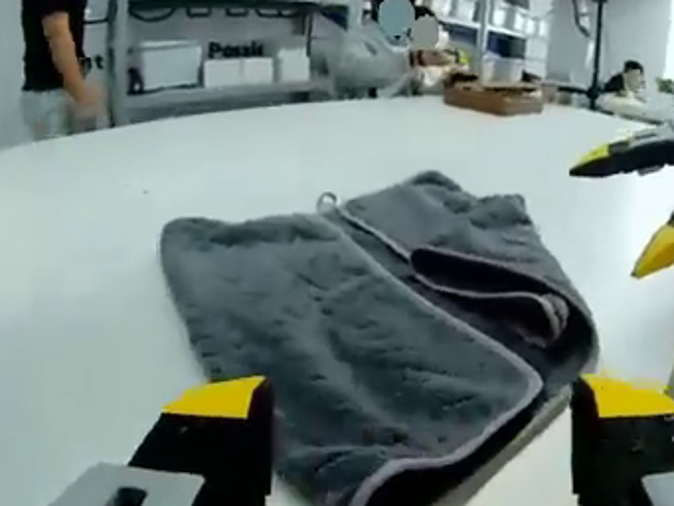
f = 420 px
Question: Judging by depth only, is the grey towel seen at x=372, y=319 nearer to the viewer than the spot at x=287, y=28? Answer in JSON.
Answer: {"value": true}

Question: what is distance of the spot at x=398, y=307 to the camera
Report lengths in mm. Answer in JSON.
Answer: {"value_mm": 298}

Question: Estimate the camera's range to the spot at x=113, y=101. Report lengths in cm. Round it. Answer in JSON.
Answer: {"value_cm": 226}

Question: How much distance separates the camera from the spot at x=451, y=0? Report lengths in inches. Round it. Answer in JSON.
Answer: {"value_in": 115}

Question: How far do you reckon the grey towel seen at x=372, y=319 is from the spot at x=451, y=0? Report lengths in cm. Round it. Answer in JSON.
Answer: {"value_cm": 351}

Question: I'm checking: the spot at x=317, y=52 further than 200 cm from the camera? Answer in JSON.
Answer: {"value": true}

